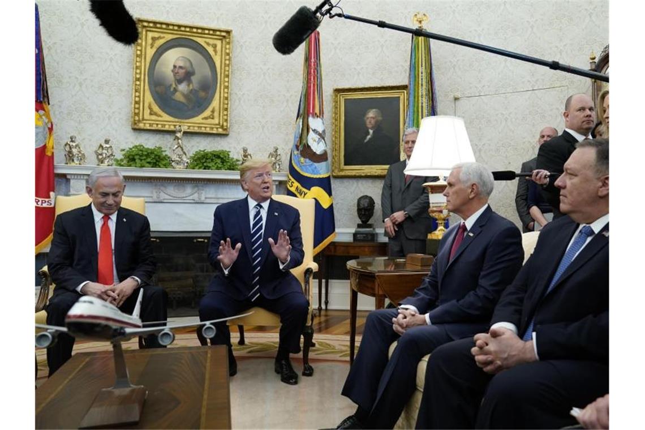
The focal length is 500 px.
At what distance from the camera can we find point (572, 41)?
231 inches

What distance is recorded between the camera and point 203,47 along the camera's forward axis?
20.6 ft

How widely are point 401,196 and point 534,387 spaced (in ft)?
12.5

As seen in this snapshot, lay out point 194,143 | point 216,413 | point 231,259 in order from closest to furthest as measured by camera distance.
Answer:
point 216,413
point 231,259
point 194,143

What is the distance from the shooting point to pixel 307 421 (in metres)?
2.80

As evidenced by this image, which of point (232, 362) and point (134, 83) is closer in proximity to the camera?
point (232, 362)

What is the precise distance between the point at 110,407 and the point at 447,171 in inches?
98.5

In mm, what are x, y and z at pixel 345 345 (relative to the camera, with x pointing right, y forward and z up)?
(210, 4516, -1168)

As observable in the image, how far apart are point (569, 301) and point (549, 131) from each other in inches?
149

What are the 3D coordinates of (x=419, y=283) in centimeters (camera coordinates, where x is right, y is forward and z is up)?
(63, 330, -45)

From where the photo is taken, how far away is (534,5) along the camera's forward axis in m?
5.98

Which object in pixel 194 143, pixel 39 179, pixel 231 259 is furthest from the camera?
pixel 194 143

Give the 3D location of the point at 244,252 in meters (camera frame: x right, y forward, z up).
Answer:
(-0.58, 3.77, -0.28)

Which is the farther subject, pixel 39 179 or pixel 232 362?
pixel 39 179

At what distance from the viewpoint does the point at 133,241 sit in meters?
3.65

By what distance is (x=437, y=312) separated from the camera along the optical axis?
2.59 metres

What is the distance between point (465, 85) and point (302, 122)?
2.07m

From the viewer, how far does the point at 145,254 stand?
3.69 metres

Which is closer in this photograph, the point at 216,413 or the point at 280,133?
the point at 216,413

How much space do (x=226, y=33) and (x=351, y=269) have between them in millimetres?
4056

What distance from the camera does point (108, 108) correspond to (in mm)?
6102

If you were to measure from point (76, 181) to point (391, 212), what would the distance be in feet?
11.5

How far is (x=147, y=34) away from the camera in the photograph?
20.1 feet
